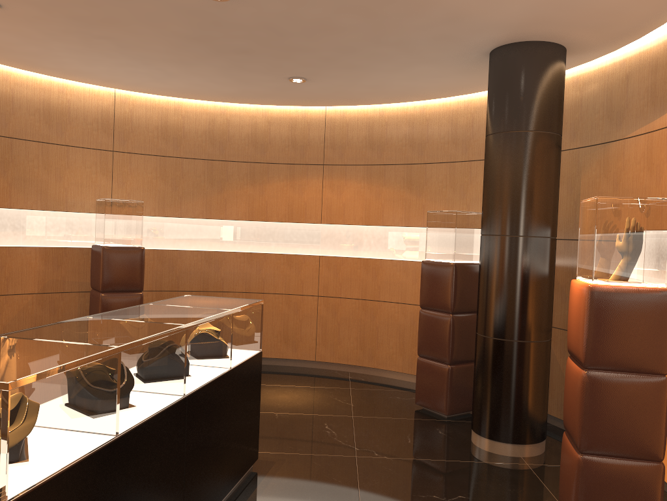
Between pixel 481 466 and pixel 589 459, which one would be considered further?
pixel 481 466

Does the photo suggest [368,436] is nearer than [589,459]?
No

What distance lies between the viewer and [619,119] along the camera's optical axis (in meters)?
4.76

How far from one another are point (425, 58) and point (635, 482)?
3639 millimetres

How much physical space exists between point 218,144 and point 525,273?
4.31m

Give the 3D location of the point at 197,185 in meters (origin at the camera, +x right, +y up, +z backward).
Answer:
(-1.71, 0.82, -7.27)

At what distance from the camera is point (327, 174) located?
287 inches

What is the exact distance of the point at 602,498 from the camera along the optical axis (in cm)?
327

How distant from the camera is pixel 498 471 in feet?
14.2

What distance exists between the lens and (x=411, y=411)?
575cm

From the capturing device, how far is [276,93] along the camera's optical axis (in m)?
6.64

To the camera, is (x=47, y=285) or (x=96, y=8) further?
(x=47, y=285)

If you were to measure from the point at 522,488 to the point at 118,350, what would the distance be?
3.05m

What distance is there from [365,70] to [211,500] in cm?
400

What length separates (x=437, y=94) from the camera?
6354mm

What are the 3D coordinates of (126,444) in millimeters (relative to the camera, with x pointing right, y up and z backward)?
(-873, -815, -2429)

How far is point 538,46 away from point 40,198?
5.27 meters

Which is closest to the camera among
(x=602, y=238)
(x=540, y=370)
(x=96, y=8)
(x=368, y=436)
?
(x=602, y=238)

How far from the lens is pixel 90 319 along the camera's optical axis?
119 inches

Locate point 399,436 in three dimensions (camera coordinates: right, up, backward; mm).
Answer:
(572, -1609, -4997)

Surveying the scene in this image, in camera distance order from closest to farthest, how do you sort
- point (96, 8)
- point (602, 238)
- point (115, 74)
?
point (602, 238)
point (96, 8)
point (115, 74)

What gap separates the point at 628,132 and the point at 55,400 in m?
4.52

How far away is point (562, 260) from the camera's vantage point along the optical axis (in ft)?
17.7
